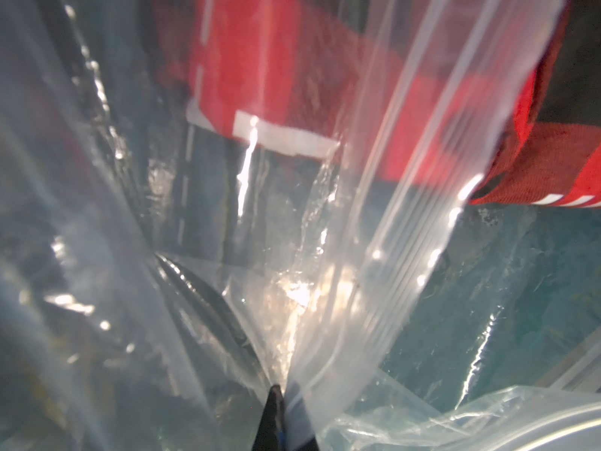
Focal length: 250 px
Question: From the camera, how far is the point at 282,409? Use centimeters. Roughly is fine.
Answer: 8

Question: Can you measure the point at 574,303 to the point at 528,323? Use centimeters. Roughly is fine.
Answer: 4

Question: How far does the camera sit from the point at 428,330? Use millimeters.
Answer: 151

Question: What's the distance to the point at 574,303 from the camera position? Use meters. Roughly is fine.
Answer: 0.19

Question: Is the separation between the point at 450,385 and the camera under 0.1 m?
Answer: no

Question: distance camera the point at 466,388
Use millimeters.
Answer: 166

